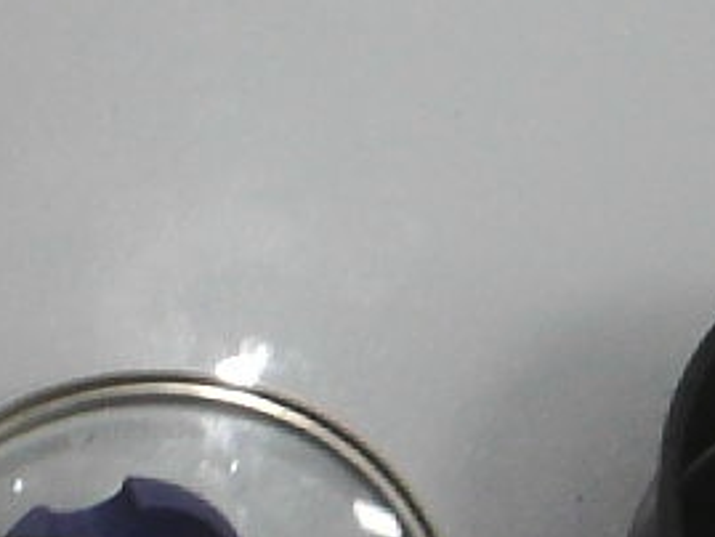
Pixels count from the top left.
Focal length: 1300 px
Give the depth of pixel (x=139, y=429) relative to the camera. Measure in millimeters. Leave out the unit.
393
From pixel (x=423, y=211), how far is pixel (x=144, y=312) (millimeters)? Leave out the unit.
98
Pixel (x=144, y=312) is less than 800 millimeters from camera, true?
Yep
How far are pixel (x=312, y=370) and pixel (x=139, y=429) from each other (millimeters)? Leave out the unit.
55
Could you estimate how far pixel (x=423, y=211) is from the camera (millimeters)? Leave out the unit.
441
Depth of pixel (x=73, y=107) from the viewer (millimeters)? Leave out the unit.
462
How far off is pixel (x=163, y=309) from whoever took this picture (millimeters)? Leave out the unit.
416
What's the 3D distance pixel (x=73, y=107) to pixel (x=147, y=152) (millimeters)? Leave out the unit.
33
